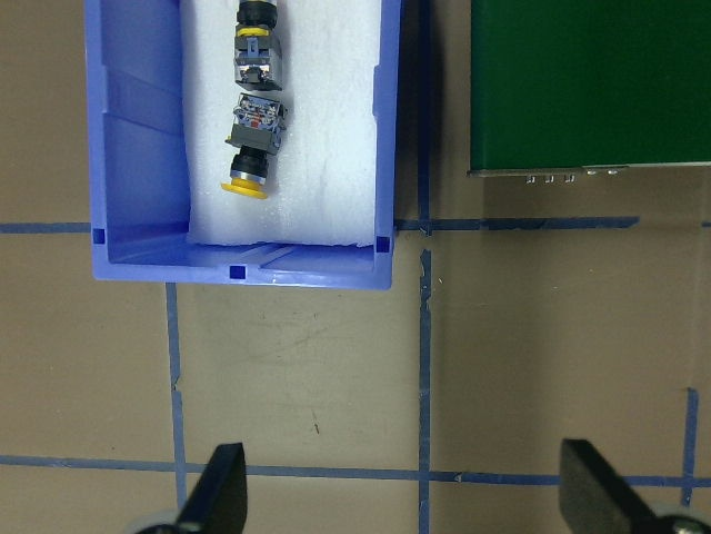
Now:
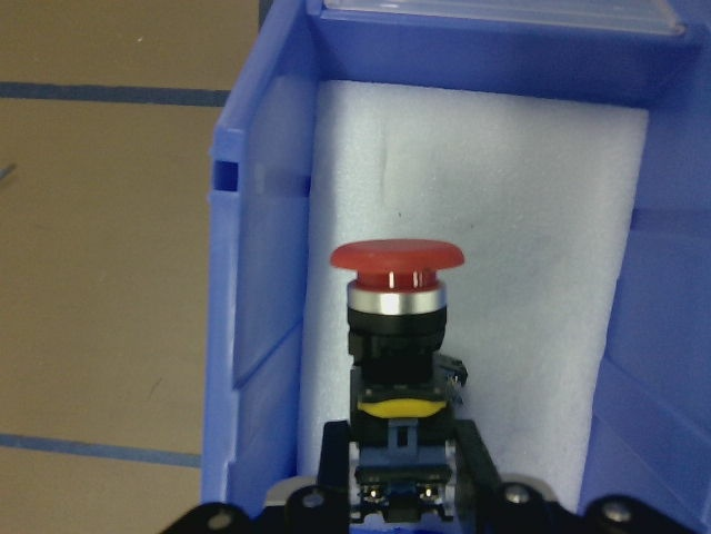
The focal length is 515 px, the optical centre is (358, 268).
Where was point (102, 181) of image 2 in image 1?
[48, 26]
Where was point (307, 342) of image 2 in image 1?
[187, 110]
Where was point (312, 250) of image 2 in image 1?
[185, 45]
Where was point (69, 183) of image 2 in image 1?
[25, 29]
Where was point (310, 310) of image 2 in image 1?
[187, 88]
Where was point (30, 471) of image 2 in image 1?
[12, 247]
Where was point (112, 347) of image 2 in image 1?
[63, 146]
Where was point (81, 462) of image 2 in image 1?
[47, 235]
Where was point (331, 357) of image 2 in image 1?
[204, 119]
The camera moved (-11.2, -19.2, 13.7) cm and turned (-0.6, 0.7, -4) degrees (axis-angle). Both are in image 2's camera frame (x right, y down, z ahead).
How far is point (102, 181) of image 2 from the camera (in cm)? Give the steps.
Same point in image 1: (48, 26)
Lens distortion: small
With the camera's turn undone = (48, 26) rotated by (0.6, -0.7, 4) degrees = (56, -4)
Disparity in y = -4 - 181 = -185 px
Pixels from centre = -4 - 268 = -272 px
Depth = (focal length * move down - pixels from centre * move ahead) / disparity = (515 * (-19.2) - (-272) * 13.7) / (-185) = (-9888 - (-3726.4)) / (-185) = -6161.6 / (-185) = 33.3 cm
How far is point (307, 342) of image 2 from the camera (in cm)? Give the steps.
Same point in image 1: (187, 110)
Lens distortion: small
With the camera's turn undone = (187, 110) rotated by (0.6, -0.7, 4) degrees = (191, 92)
Disparity in y = 92 - 342 = -250 px
Pixels from centre = 92 - 268 = -176 px
Depth = (focal length * move down - pixels from centre * move ahead) / disparity = (515 * (-19.2) - (-176) * 13.7) / (-250) = (-9888 - (-2411.2)) / (-250) = -7476.8 / (-250) = 29.9 cm
